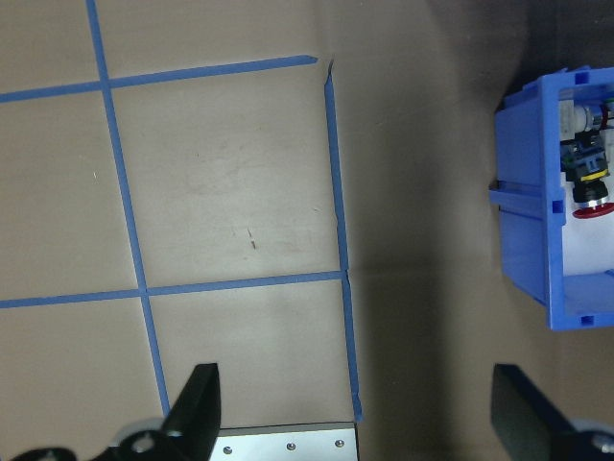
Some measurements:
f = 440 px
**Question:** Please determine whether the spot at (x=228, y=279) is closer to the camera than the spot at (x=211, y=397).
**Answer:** no

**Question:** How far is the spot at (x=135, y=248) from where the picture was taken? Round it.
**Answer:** approximately 0.47 m

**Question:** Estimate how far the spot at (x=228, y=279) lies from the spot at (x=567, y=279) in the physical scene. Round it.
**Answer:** approximately 0.34 m

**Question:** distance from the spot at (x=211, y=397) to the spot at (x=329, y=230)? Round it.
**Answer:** approximately 0.33 m

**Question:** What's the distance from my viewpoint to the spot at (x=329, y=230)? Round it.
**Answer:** approximately 0.46 m

